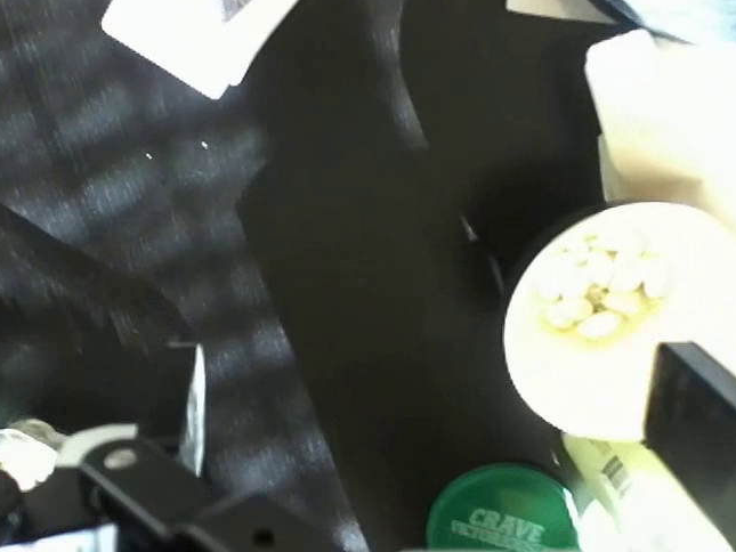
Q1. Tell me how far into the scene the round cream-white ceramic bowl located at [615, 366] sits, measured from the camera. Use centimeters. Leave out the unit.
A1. 42.8

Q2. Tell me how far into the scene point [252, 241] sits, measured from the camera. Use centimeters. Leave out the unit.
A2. 42.6

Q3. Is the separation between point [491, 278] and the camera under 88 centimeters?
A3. Yes.

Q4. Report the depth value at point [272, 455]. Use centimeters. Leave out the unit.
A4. 46.9

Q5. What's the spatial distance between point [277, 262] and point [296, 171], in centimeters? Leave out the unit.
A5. 4.9

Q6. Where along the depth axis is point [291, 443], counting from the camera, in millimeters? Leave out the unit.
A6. 468

